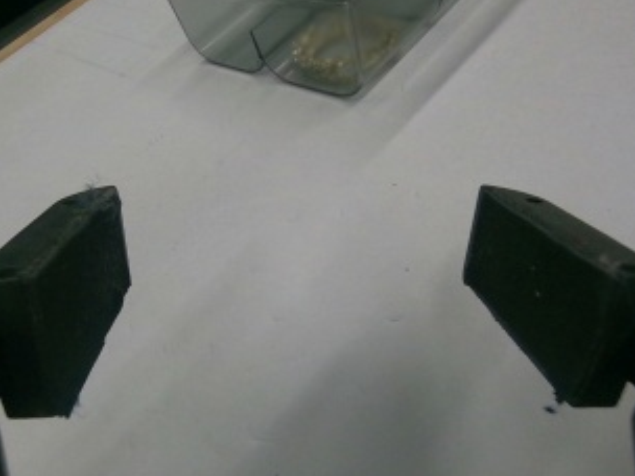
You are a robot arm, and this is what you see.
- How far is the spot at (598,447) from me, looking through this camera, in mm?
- 105 mm or so.
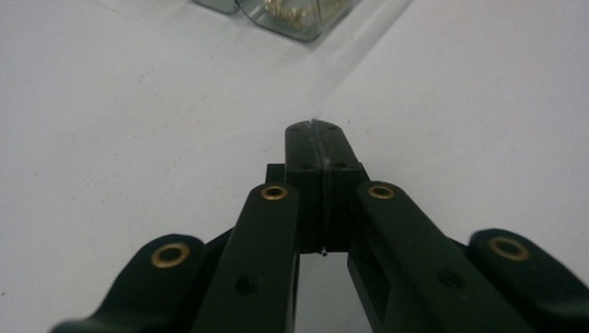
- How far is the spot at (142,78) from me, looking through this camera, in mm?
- 175 mm or so.
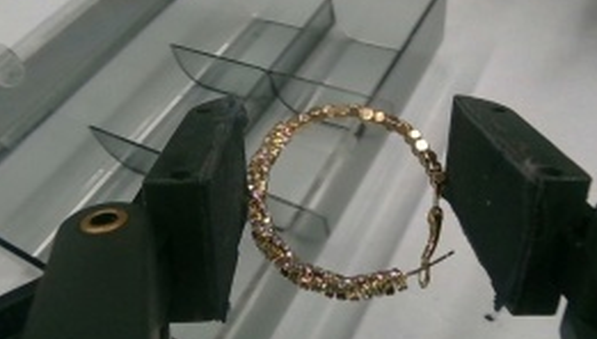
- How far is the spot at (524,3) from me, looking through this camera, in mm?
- 266 mm or so.
